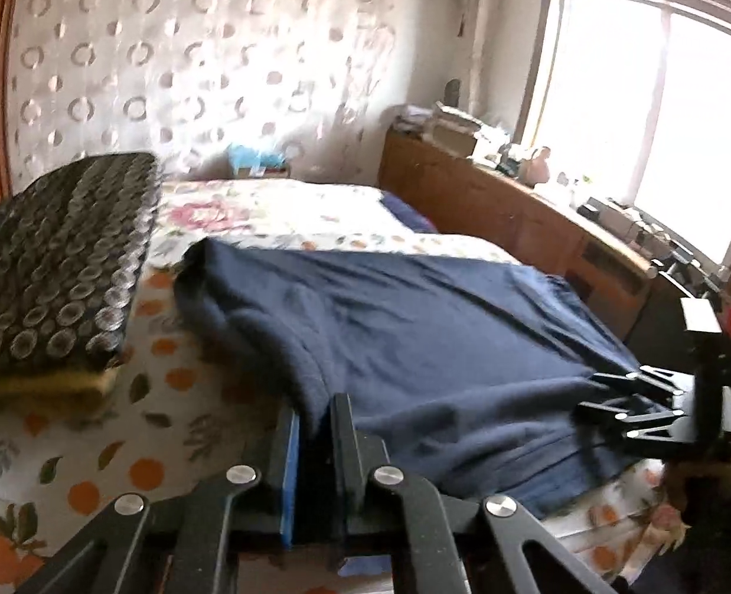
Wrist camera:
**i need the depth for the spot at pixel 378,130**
It's roughly 215.7 cm from the lens.

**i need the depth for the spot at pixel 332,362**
It's roughly 25.3 cm from the lens.

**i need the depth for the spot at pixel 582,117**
It's roughly 157.7 cm from the lens.

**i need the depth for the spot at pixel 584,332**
It's roughly 39.0 cm from the lens.

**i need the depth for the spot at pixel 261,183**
It's roughly 135.1 cm from the lens.

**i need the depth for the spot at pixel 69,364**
It's roughly 13.4 cm from the lens.

